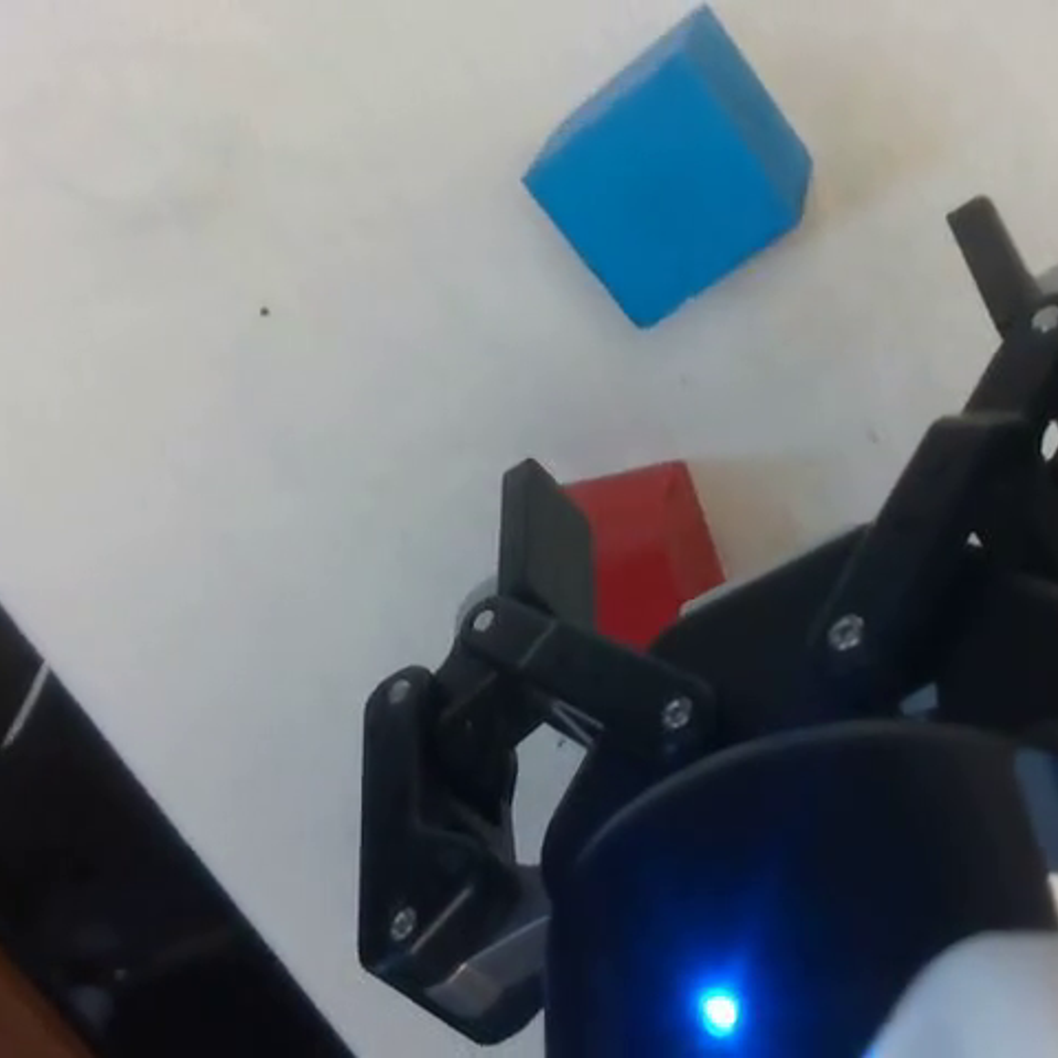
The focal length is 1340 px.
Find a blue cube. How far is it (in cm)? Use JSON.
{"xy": [666, 164], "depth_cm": 31.6}
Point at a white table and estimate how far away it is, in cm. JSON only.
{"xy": [217, 287], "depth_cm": 41.4}
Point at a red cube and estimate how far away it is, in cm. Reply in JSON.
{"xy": [644, 552], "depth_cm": 37.8}
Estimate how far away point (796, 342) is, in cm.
38.7
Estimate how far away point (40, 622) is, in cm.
50.6
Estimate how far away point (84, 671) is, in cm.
51.5
